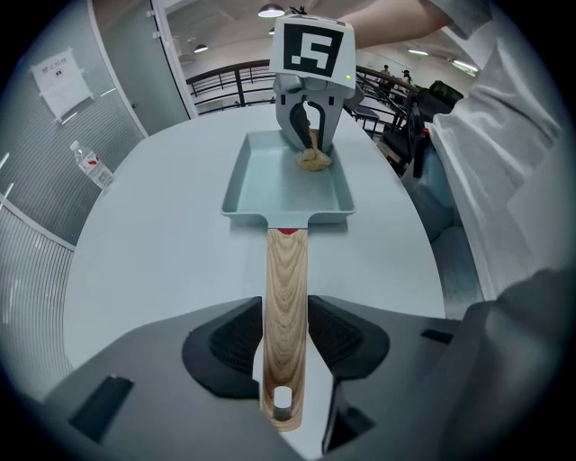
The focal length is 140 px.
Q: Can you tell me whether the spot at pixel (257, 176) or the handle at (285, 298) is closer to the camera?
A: handle at (285, 298)
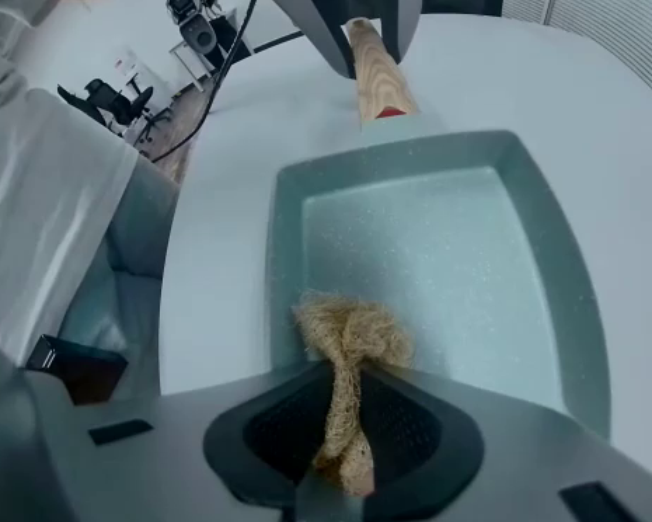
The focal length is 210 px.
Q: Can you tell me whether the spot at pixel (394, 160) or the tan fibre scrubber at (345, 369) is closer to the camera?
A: tan fibre scrubber at (345, 369)
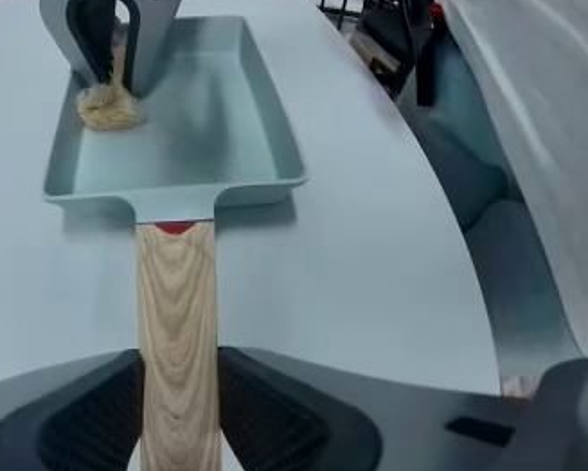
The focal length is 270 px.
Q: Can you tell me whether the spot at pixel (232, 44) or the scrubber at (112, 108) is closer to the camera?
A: scrubber at (112, 108)
